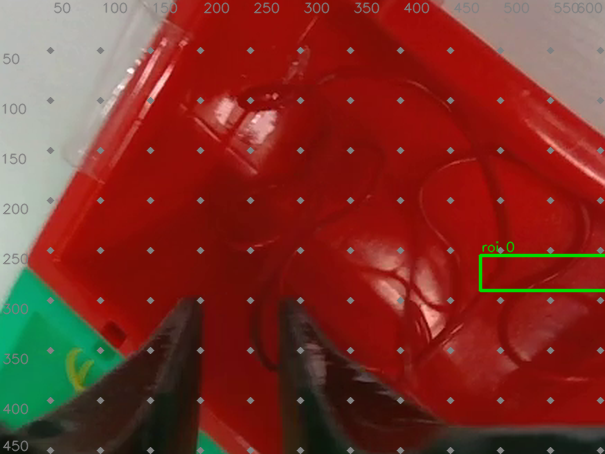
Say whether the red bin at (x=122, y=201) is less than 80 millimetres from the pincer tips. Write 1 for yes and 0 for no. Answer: 1
